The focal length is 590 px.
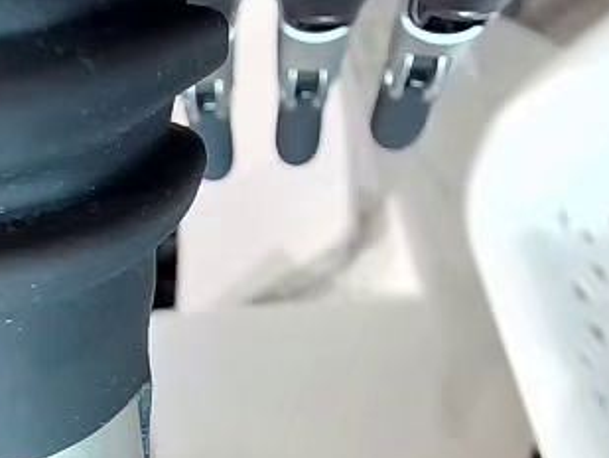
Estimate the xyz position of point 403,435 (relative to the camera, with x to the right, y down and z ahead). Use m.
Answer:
(0.060, 0.127, 0.392)

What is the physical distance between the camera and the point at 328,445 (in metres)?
0.361

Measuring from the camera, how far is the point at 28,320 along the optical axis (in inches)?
2.48

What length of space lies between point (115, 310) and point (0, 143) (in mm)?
28

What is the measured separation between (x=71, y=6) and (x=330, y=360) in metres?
0.350

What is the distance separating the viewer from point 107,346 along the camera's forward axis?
74 millimetres

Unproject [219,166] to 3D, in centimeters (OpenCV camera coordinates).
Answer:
(-2.6, -1.9, 18.3)

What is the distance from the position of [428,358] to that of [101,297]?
0.378 meters

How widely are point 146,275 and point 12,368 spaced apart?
0.019m

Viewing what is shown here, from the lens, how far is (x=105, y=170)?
2.42 inches

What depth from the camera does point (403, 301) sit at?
0.427 m

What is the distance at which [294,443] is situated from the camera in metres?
0.350

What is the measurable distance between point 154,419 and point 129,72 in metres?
0.287

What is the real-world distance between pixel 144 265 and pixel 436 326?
0.384 m

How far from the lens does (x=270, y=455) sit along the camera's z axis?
340 mm

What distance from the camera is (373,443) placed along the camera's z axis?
14.88 inches

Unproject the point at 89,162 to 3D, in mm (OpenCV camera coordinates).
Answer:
(-22, -7, 59)

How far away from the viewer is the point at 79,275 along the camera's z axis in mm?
61
